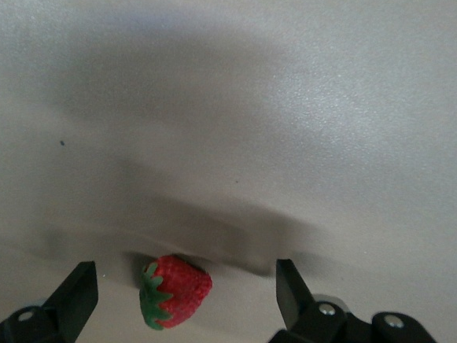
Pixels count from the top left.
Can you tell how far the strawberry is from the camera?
13.6 centimeters.
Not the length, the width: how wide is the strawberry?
2.8 centimeters.
